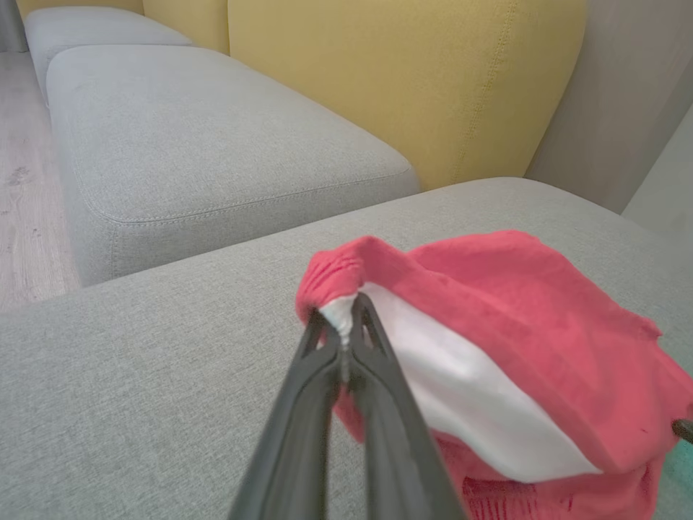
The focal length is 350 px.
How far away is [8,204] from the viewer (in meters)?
0.962

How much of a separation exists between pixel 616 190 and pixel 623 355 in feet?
2.419

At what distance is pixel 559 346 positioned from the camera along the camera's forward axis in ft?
0.670

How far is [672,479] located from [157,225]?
51.5 centimetres

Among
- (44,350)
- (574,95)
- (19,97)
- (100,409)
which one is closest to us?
(100,409)

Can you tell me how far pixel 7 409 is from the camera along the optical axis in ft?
0.599

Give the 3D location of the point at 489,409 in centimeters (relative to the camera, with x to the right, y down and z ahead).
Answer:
(4.4, 4.6, 10.5)

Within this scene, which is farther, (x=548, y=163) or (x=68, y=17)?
(x=68, y=17)

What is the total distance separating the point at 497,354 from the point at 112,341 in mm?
239

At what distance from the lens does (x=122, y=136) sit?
0.543 metres

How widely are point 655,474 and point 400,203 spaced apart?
366mm

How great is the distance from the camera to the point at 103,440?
0.572ft

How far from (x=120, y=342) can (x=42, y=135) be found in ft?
5.251

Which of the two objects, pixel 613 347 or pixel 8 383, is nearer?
pixel 8 383

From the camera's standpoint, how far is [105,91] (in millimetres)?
701

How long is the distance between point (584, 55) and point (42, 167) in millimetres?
1571

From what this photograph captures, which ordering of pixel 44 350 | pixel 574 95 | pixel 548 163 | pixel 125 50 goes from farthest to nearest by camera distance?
pixel 125 50 → pixel 548 163 → pixel 574 95 → pixel 44 350

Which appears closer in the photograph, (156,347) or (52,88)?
(156,347)

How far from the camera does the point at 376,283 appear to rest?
11.1 cm

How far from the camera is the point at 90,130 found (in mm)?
571

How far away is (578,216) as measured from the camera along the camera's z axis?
493 millimetres

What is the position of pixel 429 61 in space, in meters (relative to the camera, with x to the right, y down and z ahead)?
(0.156, -0.372, 0.673)

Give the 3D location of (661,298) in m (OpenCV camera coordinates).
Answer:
(0.323, 0.039, 0.353)
